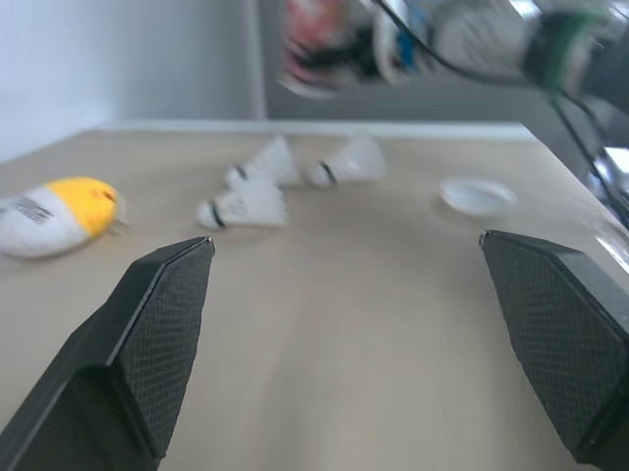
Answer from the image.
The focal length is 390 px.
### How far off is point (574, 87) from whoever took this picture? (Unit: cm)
27.8 cm.

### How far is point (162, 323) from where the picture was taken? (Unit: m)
0.069 m.

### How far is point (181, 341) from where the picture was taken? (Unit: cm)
7.6 cm.

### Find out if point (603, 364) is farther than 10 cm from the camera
No.

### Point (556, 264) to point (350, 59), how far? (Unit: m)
0.305 m.

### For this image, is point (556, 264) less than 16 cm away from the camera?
Yes.

